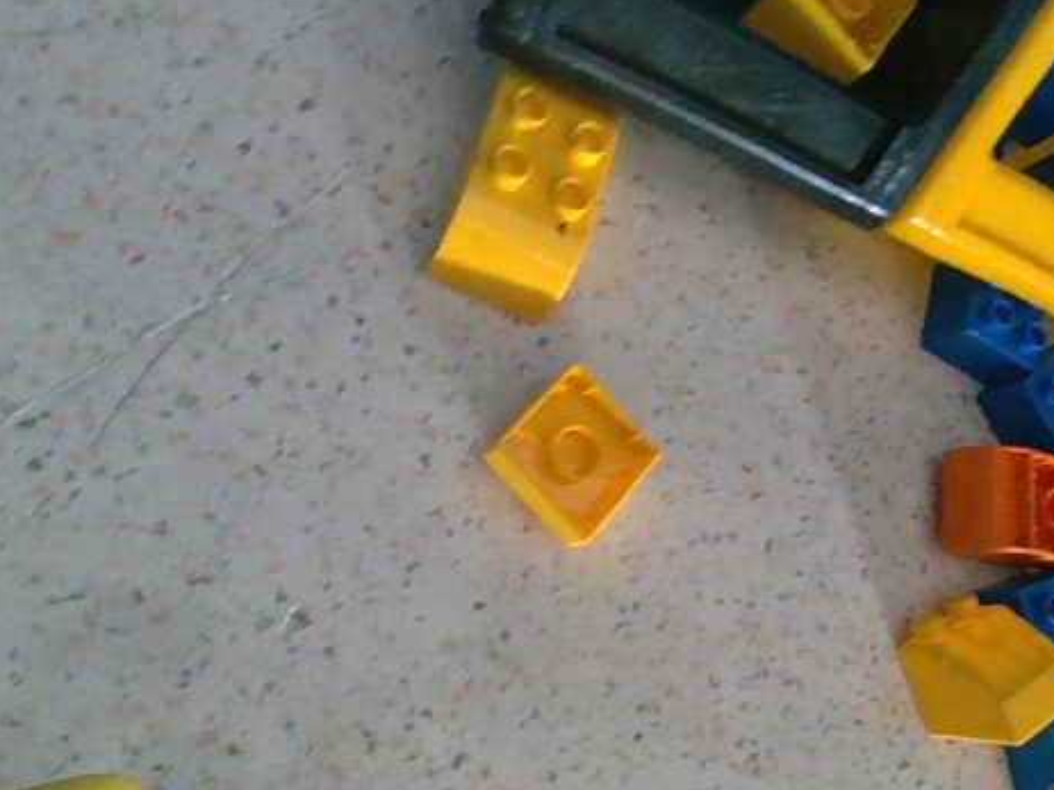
- What's the grasp width for the blue lego located at (980, 328) in centimeters? Digits only.
= 3.8
- Jaw opening for the yellow brick located at (991, 681) in centimeters? Digits only.
= 4.1
- Say the depth of the blue lego located at (980, 328). Answer in centimeters. Digits only.
= 27.0
- Depth of the yellow brick located at (991, 681) from the viewer in centimeters? Digits only.
= 23.9
